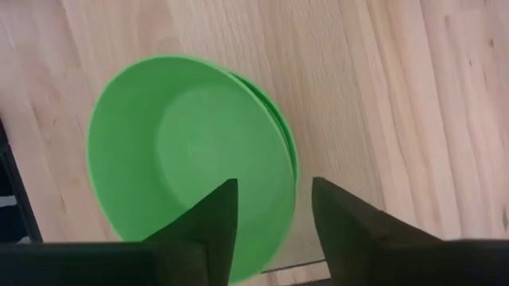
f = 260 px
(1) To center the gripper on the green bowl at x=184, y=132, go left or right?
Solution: Left
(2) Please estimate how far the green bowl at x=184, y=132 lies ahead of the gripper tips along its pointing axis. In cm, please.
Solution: About 7.9 centimetres
